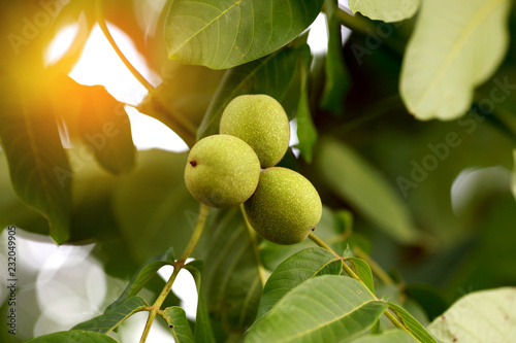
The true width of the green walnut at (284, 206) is 4.2 cm.
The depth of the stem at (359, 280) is 39.7 cm.
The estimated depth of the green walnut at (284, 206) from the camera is 39.7 cm.
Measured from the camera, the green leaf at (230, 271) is 53.3 cm away.
